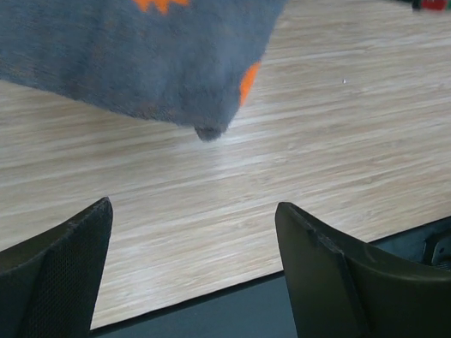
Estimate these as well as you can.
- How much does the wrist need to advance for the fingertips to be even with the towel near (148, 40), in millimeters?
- The towel near (148, 40): 69 mm.
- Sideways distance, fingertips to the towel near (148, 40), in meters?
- 0.023 m to the left or so.
